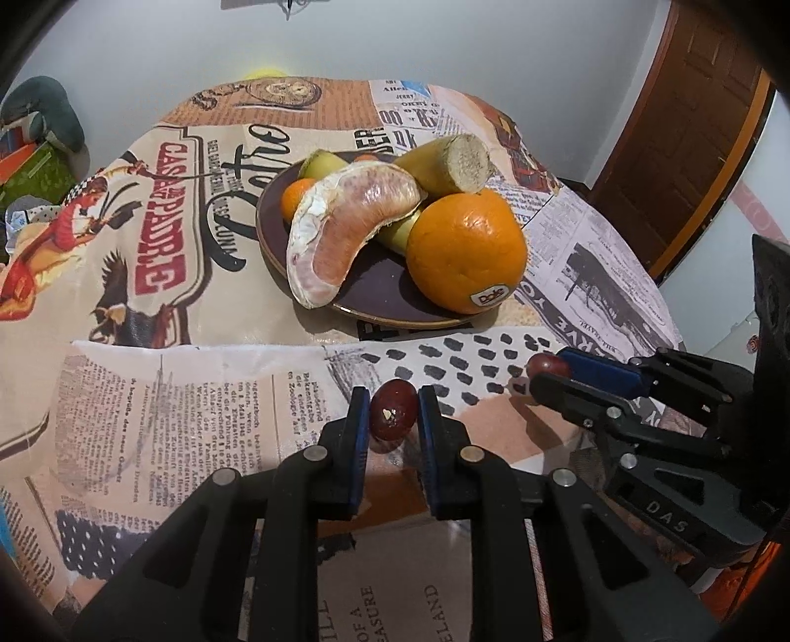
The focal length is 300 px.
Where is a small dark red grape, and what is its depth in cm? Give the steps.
Location: (393, 404)
Endpoints: (392, 440), (395, 378)
Size in the image = sqrt((395 - 392)**2 + (440 - 378)**2) = 62 px
True size ~ 2.5 cm
Distance from the camera = focal length * true size / size in the image = 300 * 2.5 / 62 = 12.1 cm
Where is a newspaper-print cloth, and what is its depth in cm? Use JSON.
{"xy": [149, 255], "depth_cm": 15.7}
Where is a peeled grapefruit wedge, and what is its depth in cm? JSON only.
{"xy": [341, 213], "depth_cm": 15.5}
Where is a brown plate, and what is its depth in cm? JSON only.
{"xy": [379, 291], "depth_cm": 18.1}
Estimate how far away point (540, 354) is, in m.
0.146
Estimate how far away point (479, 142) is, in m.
0.146
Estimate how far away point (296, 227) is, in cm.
14.3
